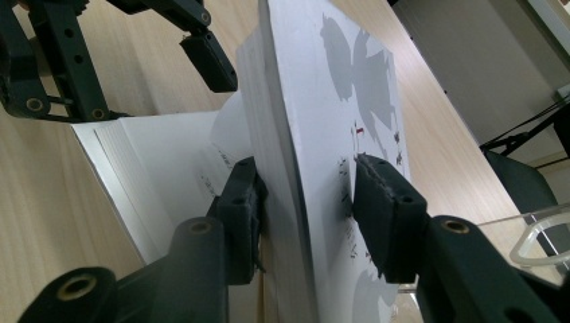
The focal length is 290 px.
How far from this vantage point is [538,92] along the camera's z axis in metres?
1.125

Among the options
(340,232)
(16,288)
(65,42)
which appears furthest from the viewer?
(16,288)

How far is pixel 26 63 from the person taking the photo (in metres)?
0.110

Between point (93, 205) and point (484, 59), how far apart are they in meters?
1.499

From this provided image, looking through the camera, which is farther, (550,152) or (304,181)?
(550,152)

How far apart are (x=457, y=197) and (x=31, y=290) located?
41.2 cm

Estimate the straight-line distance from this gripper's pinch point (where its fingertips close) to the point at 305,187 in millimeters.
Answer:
30

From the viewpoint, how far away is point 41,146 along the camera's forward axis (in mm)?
174

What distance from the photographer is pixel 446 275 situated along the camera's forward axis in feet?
0.198

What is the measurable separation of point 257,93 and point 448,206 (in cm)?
34.1

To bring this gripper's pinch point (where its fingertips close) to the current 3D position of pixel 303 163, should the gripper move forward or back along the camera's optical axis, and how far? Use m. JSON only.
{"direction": "back", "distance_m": 0.030}

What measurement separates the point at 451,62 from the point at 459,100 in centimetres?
17.7

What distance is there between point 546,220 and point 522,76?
4.068 ft

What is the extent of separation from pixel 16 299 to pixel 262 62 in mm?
170

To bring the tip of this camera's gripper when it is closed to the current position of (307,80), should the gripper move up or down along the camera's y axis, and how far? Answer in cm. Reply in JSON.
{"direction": "up", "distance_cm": 3.1}

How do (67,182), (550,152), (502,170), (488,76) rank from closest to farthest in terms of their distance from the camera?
1. (67,182)
2. (502,170)
3. (550,152)
4. (488,76)

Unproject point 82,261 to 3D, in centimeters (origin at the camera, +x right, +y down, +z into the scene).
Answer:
(-11.3, 5.6, 16.2)

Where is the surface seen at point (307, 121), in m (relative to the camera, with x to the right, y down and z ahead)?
(0.007, -0.011, 0.085)

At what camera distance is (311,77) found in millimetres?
89

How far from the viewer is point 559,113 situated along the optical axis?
848 millimetres

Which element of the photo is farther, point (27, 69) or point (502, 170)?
point (502, 170)

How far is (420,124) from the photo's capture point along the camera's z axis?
1.292ft

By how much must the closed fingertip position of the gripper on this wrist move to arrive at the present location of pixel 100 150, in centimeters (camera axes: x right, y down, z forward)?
(-8.9, -1.1, 1.4)

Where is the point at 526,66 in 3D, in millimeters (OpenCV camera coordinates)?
(943, -368, 1131)

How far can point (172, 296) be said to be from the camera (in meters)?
0.049

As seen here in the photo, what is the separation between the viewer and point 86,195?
176 mm
